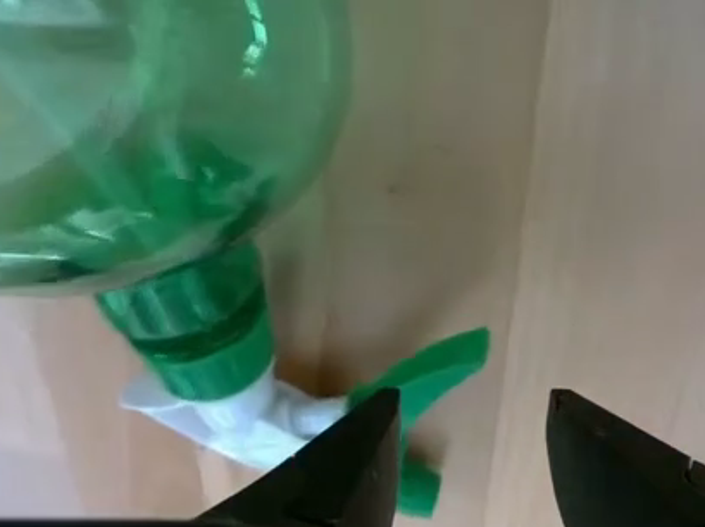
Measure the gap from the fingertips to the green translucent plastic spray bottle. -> 0.119m.
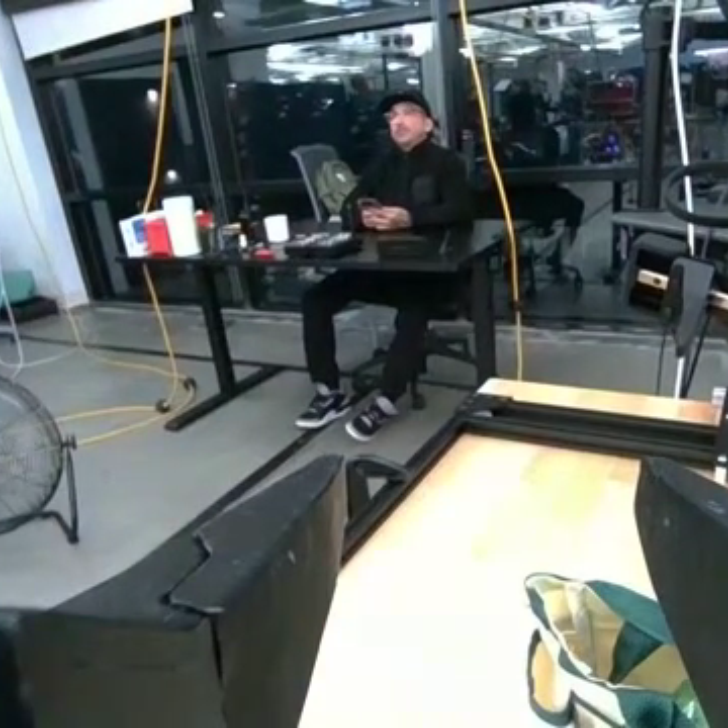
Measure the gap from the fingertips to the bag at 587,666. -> 0.260m.
